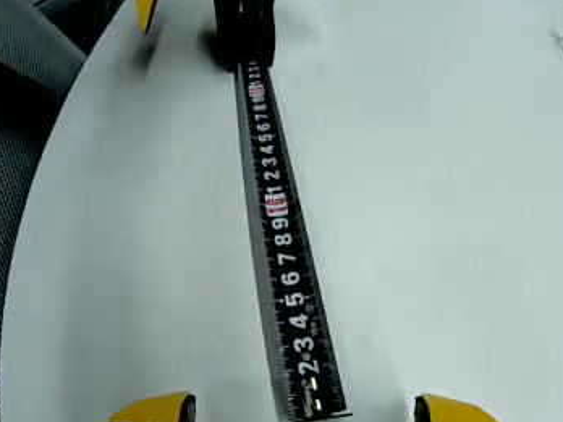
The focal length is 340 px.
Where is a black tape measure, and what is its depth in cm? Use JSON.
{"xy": [303, 362], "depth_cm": 13.4}
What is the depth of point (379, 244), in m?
0.17
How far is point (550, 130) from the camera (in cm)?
22.6
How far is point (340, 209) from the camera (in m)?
0.18
